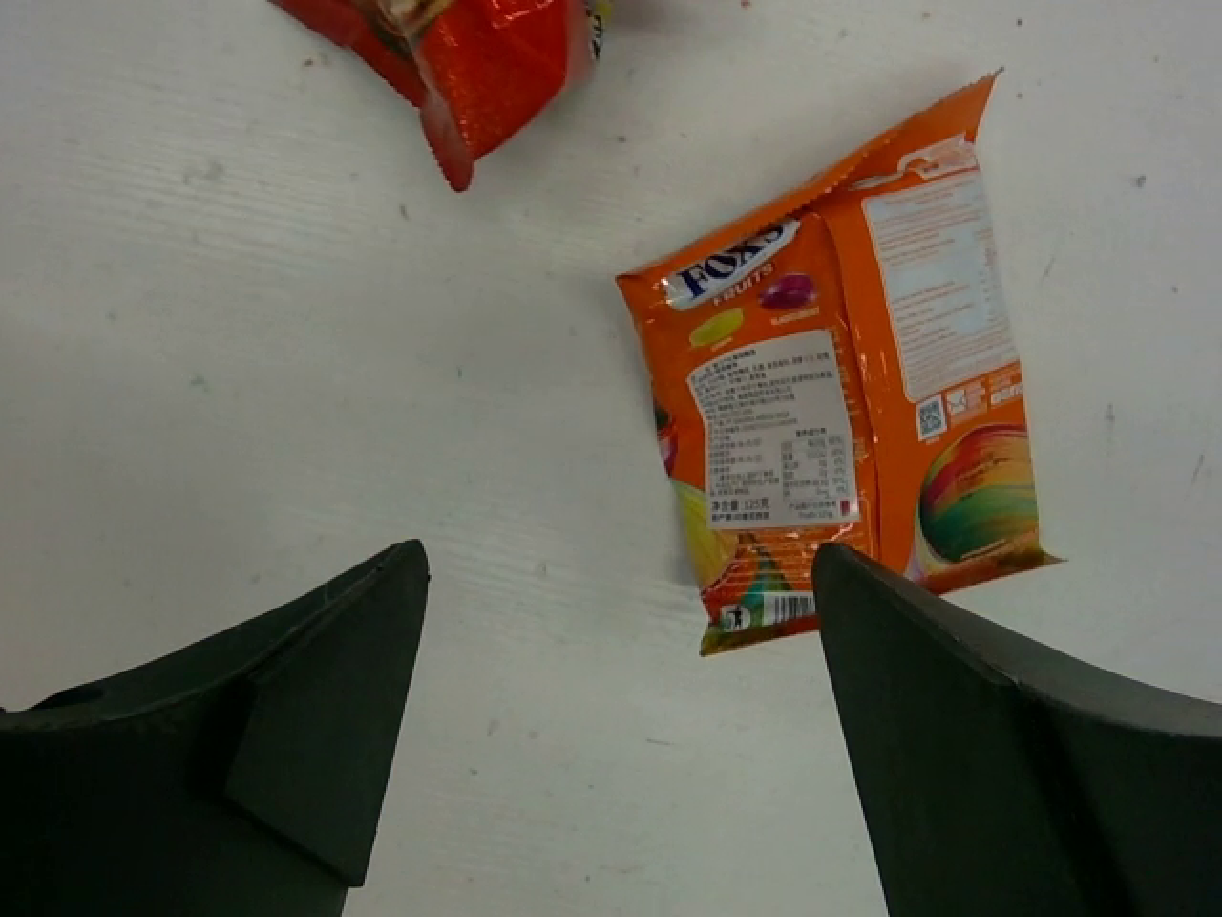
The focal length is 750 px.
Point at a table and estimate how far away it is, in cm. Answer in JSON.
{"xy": [287, 344], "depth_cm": 24.7}
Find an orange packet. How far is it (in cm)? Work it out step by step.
Pixel: (841, 421)
Edges: (656, 408), (1009, 328)
Size in the image = √((1009 − 656)² + (408 − 328)²) = 362 px
Actual size ≈ 11.7 cm
Depth = focal length × actual size ÷ size in the image = 750 × 11.7 ÷ 362 = 24.2 cm
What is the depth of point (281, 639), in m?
0.094
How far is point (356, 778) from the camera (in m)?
0.110
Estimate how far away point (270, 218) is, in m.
0.238
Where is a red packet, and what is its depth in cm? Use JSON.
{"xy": [478, 58], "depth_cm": 17.2}
